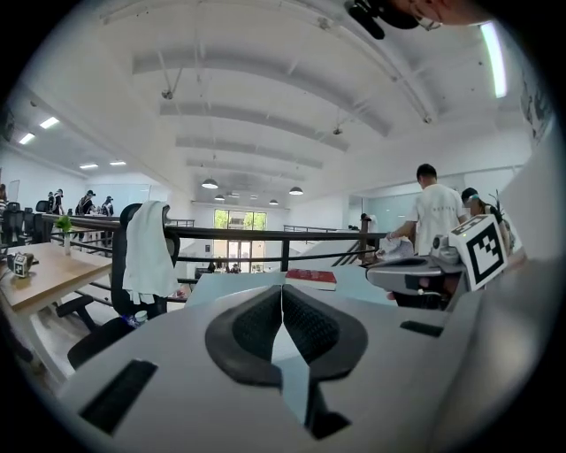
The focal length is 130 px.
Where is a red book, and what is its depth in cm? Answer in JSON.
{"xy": [309, 279], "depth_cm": 67.9}
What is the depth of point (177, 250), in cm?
58.6
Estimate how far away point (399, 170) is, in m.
2.650
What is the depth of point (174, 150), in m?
3.552
